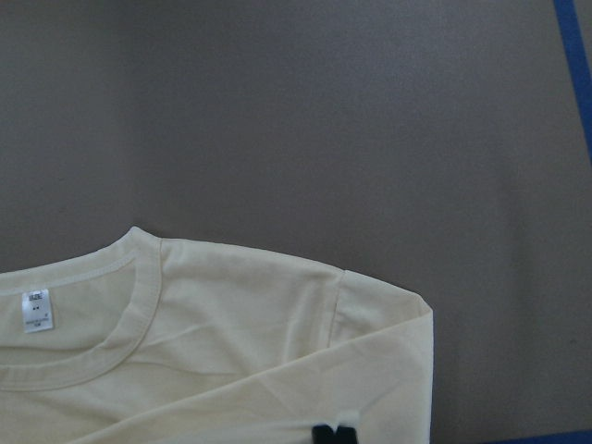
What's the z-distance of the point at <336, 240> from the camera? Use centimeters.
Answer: 25.2 cm.
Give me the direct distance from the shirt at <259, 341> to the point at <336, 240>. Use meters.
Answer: 0.076 m.
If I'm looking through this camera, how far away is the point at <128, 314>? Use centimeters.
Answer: 27.0 cm.
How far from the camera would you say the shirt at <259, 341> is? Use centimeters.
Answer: 25.4 cm.
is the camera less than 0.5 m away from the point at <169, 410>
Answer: Yep.
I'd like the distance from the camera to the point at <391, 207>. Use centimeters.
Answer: 24.8 cm.
